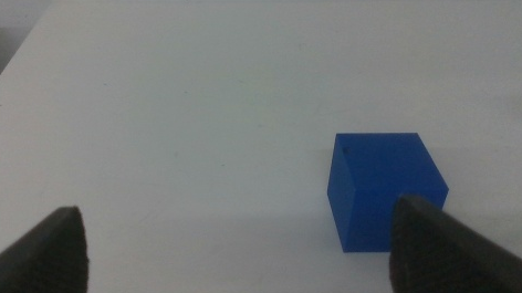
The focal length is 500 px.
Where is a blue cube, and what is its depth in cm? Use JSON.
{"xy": [384, 190], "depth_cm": 26.6}
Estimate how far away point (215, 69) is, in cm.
48.0
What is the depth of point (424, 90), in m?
0.45
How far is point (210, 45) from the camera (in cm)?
52.0
